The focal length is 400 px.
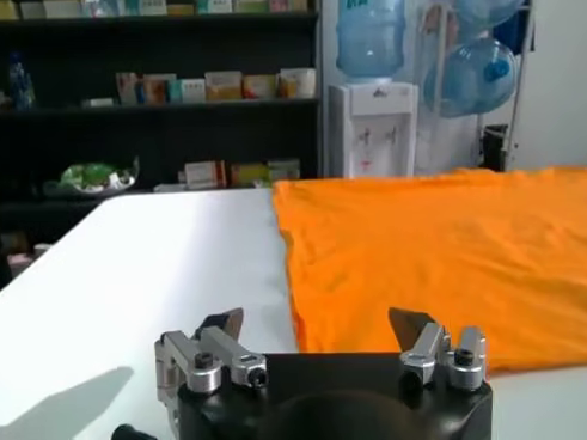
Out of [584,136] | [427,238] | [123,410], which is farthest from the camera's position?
[584,136]

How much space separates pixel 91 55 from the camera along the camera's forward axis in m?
1.665

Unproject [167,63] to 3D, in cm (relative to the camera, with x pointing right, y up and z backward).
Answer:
(-53.3, 66.3, -169.1)

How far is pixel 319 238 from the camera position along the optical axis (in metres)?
0.450

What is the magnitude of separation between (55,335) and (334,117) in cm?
141.2

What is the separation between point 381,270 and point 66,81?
71.24 inches

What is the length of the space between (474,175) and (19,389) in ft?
2.024

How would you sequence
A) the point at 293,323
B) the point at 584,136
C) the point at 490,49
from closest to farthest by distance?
the point at 293,323
the point at 490,49
the point at 584,136

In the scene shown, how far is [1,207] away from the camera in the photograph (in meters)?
1.608

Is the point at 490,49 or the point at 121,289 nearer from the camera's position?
the point at 121,289

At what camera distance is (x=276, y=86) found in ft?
5.505

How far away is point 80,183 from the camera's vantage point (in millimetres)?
1622

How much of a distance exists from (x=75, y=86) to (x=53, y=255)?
5.112 feet

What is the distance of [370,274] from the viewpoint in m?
0.371

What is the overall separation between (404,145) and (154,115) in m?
1.076

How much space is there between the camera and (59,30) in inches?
62.90

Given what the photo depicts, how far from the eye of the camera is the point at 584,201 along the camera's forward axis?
517 mm

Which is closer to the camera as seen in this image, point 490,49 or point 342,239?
point 342,239

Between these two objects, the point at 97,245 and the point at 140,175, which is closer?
the point at 97,245

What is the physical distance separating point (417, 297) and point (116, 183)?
1.544m

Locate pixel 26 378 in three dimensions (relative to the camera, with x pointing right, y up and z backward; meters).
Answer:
(-0.180, -0.107, -0.265)

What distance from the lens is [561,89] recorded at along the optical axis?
185.4cm

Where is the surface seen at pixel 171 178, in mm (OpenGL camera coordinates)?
(-566, 191, -1848)
